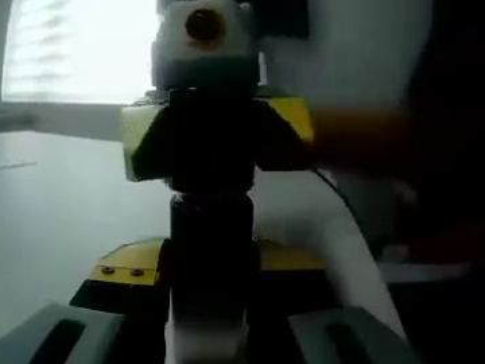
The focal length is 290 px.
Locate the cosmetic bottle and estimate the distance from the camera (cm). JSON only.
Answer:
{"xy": [210, 345], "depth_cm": 11.3}

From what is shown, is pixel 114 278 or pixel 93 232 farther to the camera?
pixel 93 232

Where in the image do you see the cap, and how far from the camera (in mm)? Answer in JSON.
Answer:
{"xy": [210, 205], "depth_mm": 102}

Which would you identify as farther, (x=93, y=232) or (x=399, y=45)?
(x=399, y=45)

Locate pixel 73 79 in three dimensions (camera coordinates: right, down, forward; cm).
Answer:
(-102.8, -59.9, 144.1)

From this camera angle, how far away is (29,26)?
142.8cm

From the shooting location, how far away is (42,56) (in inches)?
57.27

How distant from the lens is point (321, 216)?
371 millimetres

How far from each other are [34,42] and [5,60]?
0.44 meters

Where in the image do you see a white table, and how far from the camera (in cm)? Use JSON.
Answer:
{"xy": [11, 210], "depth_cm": 28.1}

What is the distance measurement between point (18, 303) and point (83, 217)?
185 millimetres

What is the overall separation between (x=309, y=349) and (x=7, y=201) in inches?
16.63

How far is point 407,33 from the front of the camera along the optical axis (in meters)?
0.99

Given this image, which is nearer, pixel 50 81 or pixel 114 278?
pixel 114 278

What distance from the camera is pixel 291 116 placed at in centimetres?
8.5

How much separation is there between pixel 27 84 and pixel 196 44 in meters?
2.09

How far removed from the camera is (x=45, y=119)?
1552mm

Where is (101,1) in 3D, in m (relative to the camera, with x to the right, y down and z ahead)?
(-0.817, -1.050, 1.287)

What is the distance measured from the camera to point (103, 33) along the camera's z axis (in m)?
1.33

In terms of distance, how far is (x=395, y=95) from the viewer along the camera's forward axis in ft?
3.50
